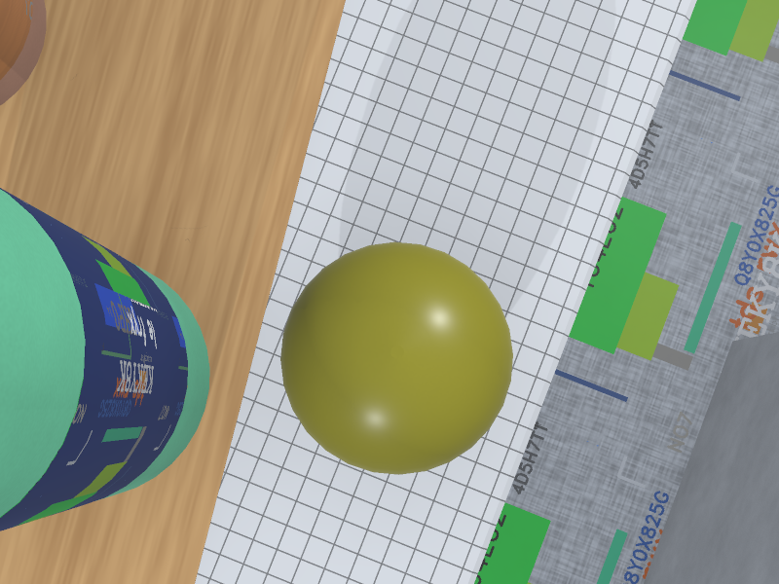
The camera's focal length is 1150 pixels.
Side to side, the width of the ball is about 6 cm.
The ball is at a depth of 30 cm.
